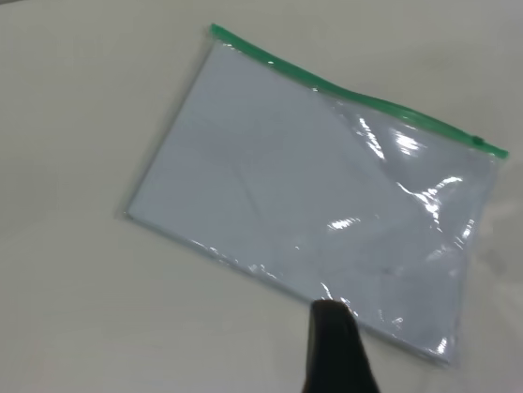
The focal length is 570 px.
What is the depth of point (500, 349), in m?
0.529
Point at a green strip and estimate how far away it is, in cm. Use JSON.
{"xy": [403, 113], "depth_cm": 61.4}
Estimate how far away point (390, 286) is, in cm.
52.0
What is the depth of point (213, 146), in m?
0.534
